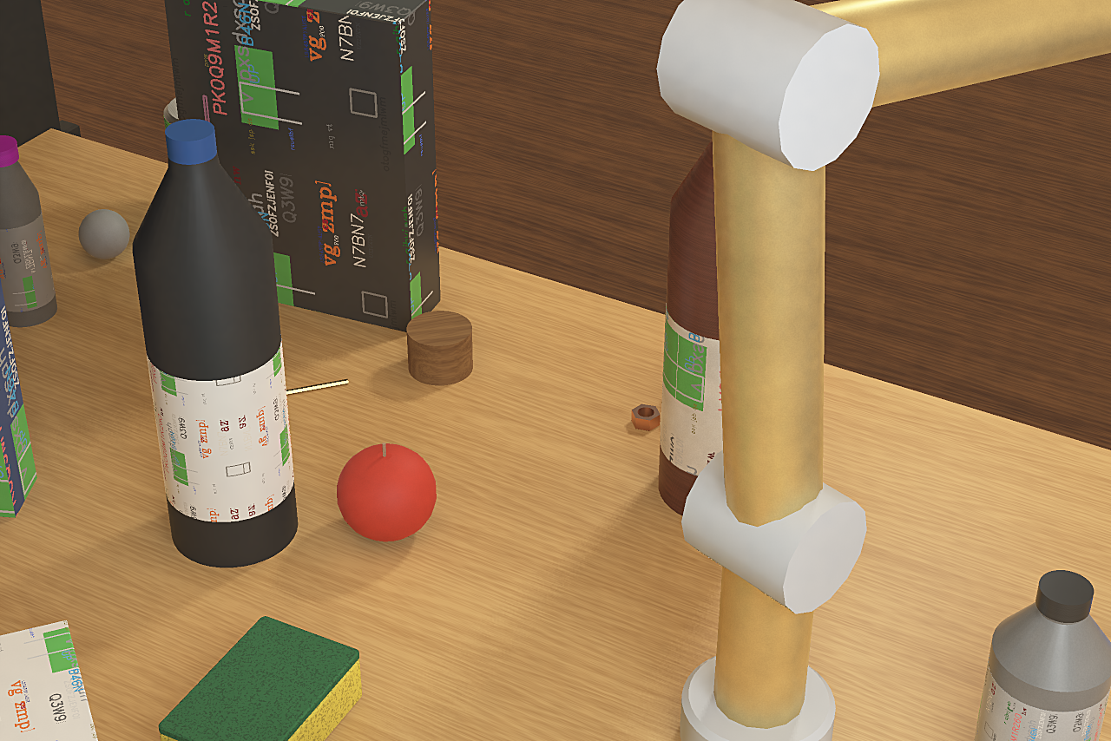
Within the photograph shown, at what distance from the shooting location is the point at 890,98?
931 mm

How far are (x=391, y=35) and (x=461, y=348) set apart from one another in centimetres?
24.6

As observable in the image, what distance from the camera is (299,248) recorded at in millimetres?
1550

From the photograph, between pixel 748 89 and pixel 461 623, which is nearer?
pixel 748 89

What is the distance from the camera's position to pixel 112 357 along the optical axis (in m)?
1.52

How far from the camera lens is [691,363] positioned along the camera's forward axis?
1285mm

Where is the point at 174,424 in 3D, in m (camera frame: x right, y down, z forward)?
(-0.248, 0.035, 1.250)

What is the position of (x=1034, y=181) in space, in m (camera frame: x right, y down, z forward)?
(0.912, -0.360, 3.650)

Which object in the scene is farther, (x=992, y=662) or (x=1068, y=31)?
(x=992, y=662)

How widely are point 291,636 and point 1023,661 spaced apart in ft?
1.46

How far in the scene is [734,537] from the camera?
1060mm

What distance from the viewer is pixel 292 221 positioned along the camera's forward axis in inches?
60.56

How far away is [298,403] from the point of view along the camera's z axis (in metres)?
1.47

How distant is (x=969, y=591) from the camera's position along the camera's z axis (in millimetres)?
1293

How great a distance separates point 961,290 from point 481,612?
7.232ft

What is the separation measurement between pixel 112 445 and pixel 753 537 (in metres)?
0.58

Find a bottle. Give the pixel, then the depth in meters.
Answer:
(215, 359), 1.214 meters

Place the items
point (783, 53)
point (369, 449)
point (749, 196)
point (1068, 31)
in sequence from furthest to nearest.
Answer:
point (369, 449) → point (1068, 31) → point (749, 196) → point (783, 53)
